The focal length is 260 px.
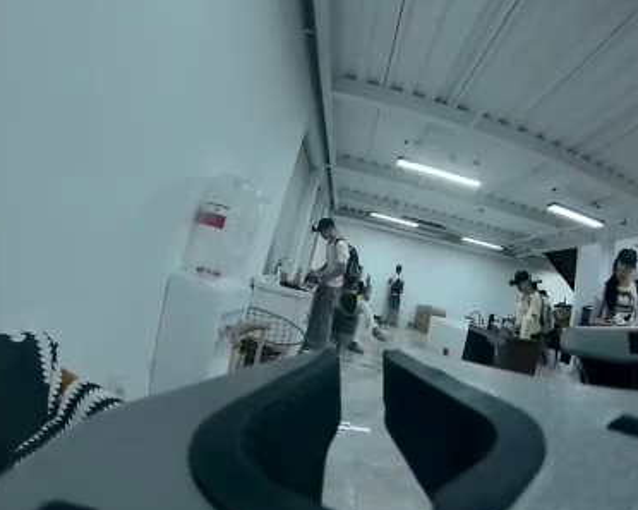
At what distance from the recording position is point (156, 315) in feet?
3.462

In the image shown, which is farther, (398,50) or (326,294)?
(326,294)

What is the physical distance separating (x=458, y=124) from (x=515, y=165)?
1159 millimetres

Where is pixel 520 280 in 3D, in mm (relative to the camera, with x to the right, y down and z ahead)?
(2243, 352, 2364)

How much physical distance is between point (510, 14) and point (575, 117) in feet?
4.198

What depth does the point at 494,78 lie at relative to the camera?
1.485 metres

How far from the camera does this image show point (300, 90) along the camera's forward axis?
197.3cm

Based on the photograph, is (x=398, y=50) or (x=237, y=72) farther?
(x=398, y=50)

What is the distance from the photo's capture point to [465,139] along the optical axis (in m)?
2.361

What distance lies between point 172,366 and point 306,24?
2311mm

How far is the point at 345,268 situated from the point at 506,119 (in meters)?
2.301

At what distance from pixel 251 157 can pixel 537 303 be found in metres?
3.078

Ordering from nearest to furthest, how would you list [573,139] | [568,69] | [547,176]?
[568,69]
[573,139]
[547,176]

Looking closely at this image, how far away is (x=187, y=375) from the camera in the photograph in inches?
41.47

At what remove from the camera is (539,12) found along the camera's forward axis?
2.635ft

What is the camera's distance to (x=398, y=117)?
2.427 metres

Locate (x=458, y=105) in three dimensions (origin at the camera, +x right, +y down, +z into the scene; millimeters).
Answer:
(1319, -1432, 1972)

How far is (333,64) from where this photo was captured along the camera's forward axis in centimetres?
198.5

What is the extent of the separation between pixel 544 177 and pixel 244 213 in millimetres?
3519

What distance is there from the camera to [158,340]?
1.072 m

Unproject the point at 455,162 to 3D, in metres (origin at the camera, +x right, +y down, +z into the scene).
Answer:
(1.750, -1.189, 2.867)

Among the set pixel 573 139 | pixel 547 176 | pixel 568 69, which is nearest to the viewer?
pixel 568 69

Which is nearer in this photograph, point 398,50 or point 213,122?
point 213,122
